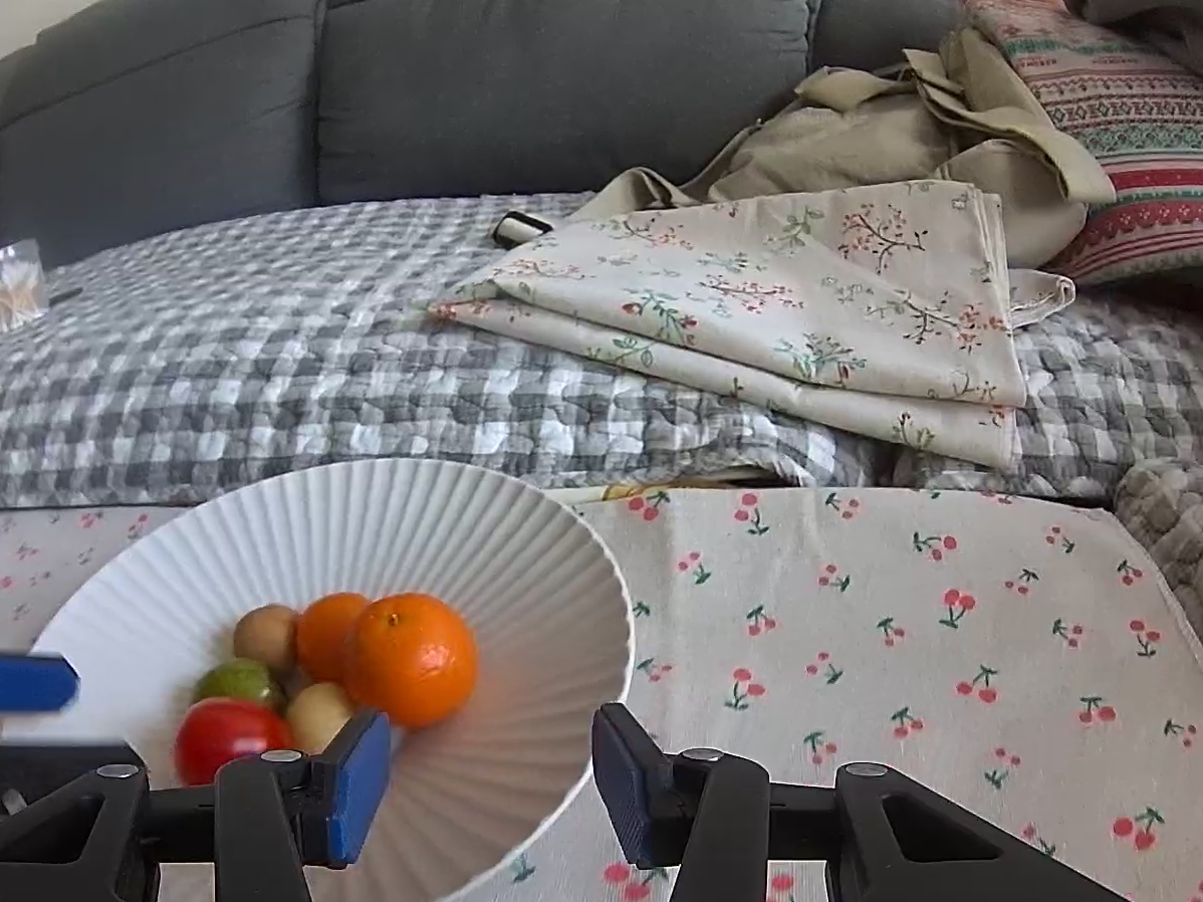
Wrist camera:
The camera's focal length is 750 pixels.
After flipping this image so left swaps with right, is the large orange at (410, 648) on the right or left?
right
To slide the large orange at (410, 648) to the horizontal centre of the photo, which way should it move, right or left?
right
